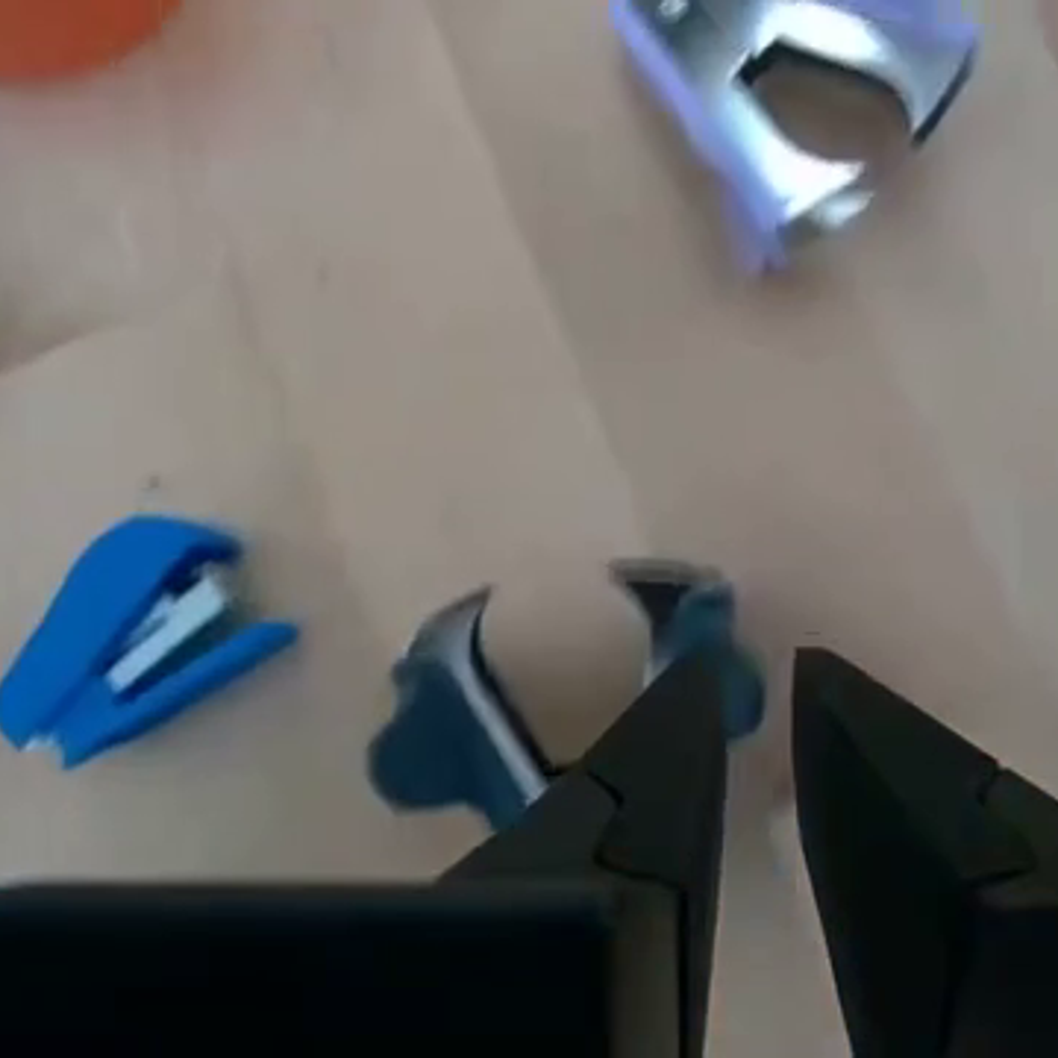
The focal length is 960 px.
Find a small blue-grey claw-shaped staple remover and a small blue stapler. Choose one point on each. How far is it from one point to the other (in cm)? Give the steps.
Small blue-grey claw-shaped staple remover: at (509, 706), depth ≈ 14.9 cm
Small blue stapler: at (136, 636), depth ≈ 14.0 cm
Difference in the image plane ≈ 5.5 cm
Depth difference = 14.9 − 14.0 = 0.9 cm
Total distance = √(difference in the image plane² + depth difference²) = √(5.5² + 0.9²) = 5.6 cm
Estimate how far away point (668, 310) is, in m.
0.16
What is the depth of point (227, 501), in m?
0.16
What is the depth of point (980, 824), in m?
0.07
